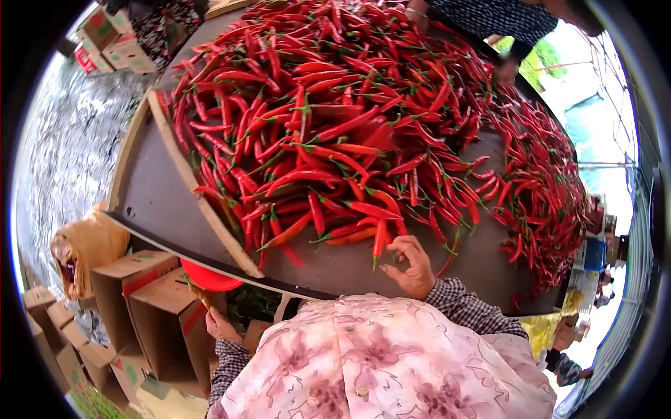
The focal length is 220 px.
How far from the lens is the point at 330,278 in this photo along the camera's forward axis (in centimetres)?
48.4

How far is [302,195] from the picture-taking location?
0.443 metres

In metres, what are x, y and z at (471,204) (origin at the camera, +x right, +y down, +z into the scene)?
(0.388, -0.037, 0.543)

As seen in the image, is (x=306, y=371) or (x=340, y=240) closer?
(x=306, y=371)

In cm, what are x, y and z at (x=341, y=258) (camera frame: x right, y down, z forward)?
(0.5, 9.5, 48.4)

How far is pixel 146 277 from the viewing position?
25.24 inches

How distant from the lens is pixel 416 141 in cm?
49.8

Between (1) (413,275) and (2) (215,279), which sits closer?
(1) (413,275)

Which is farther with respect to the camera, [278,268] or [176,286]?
[176,286]

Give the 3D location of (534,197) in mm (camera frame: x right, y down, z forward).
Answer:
(785, -79, 594)

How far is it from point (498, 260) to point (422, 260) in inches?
18.89

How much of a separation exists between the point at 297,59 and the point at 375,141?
277 mm

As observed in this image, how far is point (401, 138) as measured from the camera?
491mm

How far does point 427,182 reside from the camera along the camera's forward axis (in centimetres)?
51.1

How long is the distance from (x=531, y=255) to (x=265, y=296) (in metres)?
1.289

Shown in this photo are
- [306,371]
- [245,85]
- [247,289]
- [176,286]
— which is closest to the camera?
[306,371]

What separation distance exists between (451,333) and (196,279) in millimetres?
967

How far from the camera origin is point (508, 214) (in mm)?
583

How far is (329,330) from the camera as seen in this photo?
0.227 metres

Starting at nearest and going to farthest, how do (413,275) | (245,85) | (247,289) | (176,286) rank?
(413,275) → (245,85) → (176,286) → (247,289)

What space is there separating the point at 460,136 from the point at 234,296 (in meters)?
1.263

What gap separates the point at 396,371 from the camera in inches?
6.09

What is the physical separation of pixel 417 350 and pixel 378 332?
5.1 centimetres
